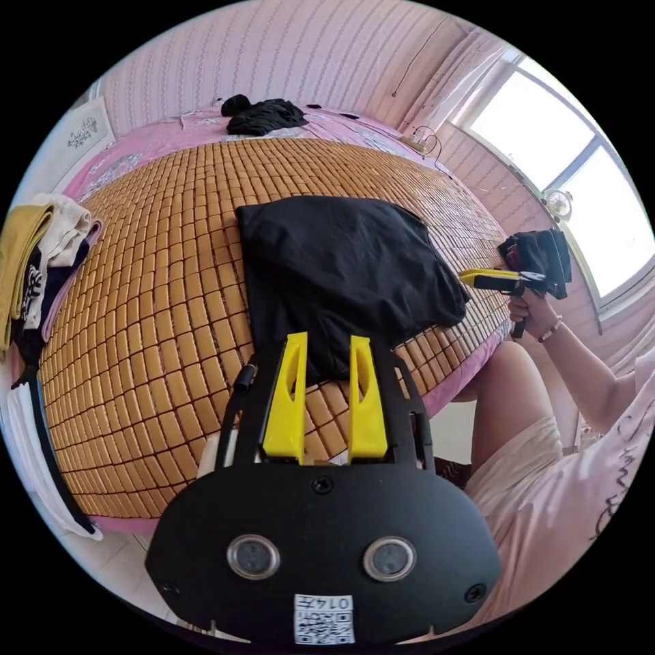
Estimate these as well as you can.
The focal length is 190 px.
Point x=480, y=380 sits 37.6 centimetres from the camera.
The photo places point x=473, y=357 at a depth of 30.7 centimetres.
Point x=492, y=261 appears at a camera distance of 49.2 centimetres.
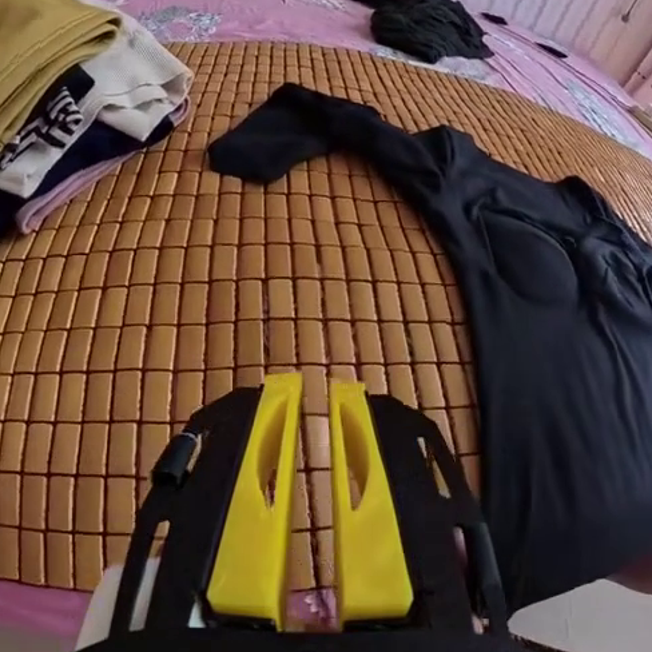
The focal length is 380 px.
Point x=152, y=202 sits 33.7 centimetres from the camera.
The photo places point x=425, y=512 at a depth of 7.2 centimetres.
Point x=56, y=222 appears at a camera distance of 30.8 centimetres.
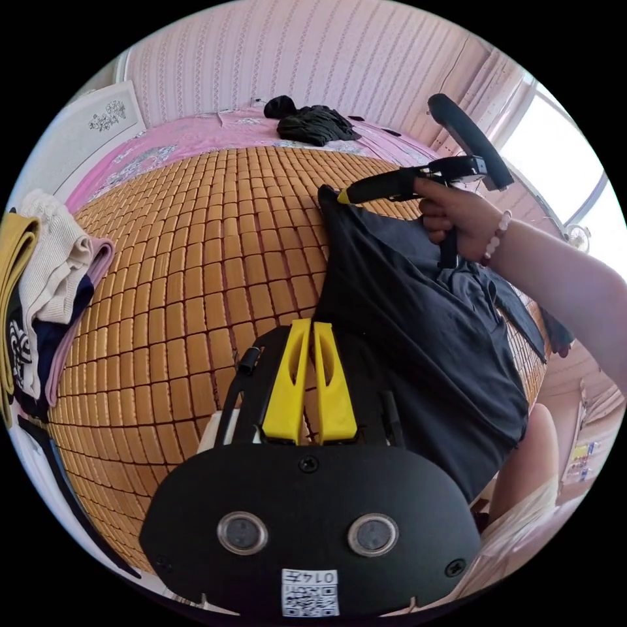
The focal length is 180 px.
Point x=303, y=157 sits 32.5 centimetres from the camera.
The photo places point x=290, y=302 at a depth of 18.1 centimetres.
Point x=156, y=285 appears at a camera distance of 15.7 centimetres.
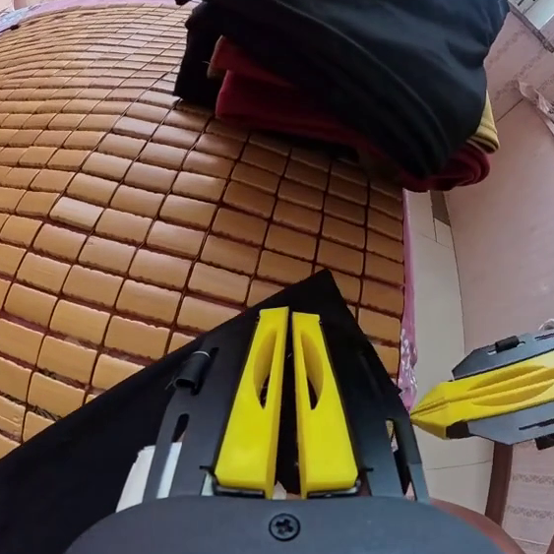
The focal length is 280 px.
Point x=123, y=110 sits 27.3 centimetres from the camera.
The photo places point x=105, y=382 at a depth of 17.2 centimetres.
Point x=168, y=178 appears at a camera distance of 25.2 centimetres.
